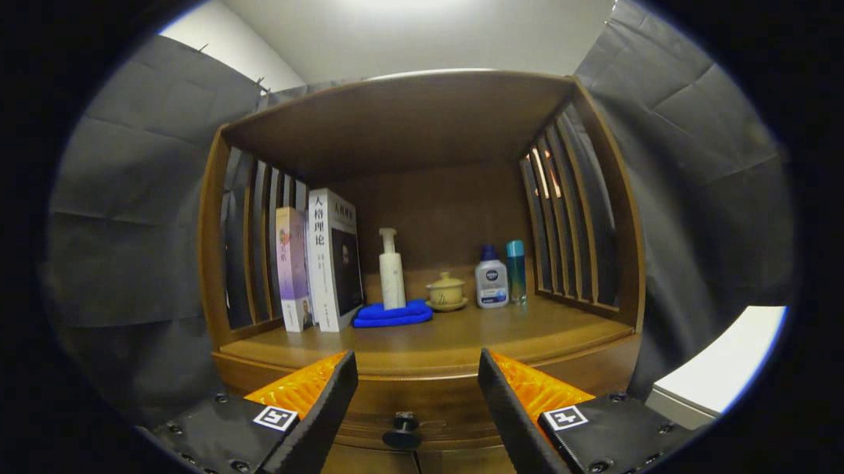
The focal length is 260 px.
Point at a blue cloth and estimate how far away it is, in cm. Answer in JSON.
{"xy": [373, 316], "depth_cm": 41.6}
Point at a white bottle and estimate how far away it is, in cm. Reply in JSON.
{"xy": [391, 267], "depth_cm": 48.3}
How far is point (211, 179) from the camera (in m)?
0.263
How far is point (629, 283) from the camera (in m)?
0.223
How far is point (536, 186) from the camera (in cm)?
48.4
